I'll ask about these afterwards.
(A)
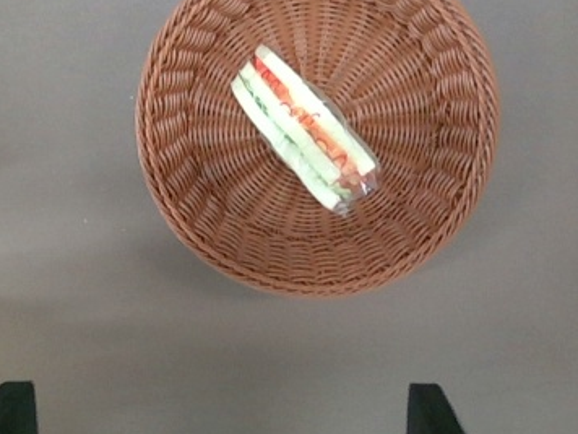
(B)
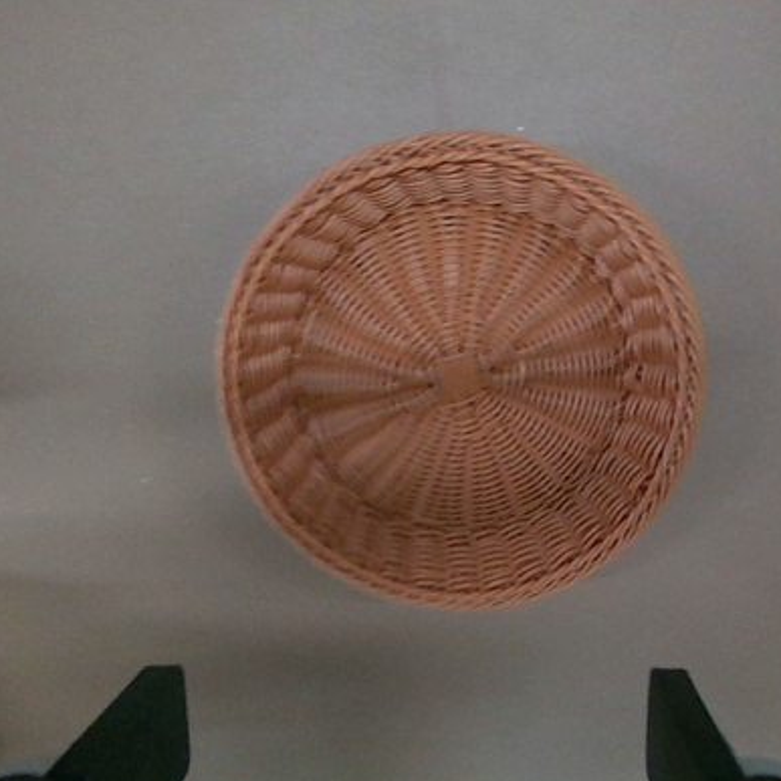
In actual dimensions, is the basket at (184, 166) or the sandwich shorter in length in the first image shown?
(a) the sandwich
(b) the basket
(a)
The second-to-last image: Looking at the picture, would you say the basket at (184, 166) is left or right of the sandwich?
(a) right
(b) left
(b)
